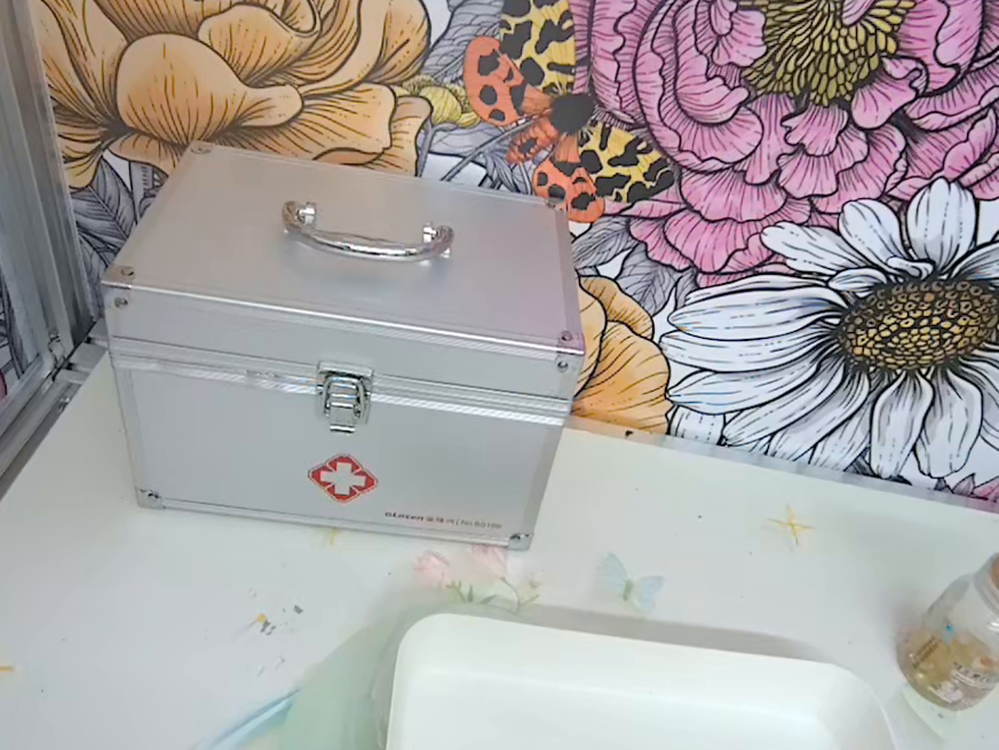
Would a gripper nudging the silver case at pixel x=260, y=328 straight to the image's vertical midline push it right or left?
right

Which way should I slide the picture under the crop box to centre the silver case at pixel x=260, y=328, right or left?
right

